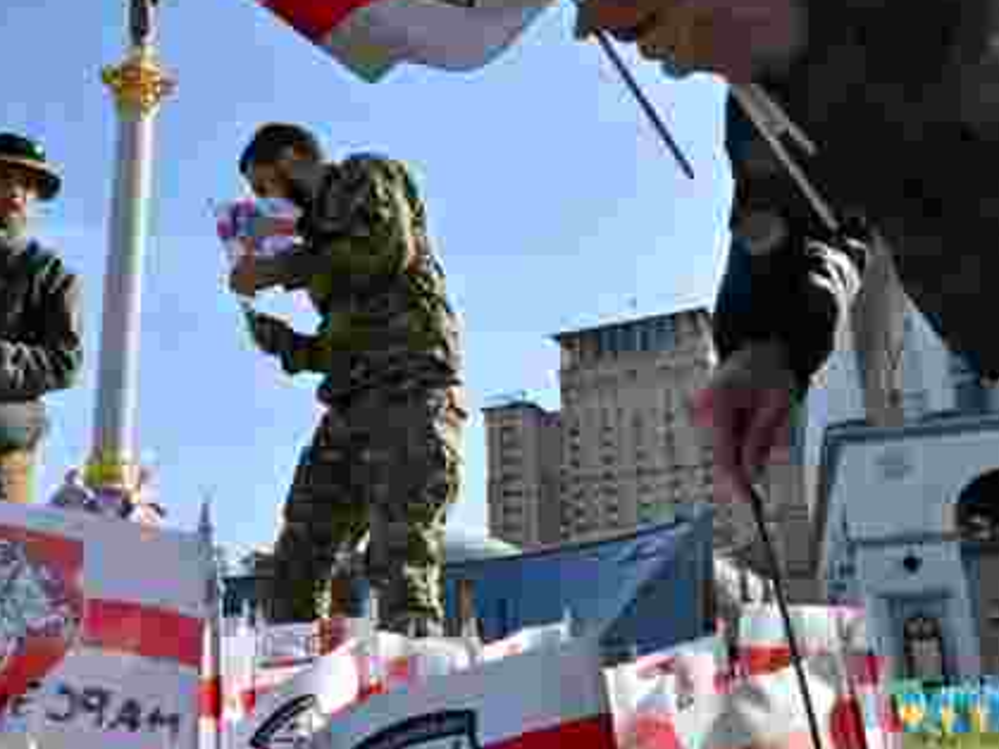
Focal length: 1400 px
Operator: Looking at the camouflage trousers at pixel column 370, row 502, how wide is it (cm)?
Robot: 37 cm
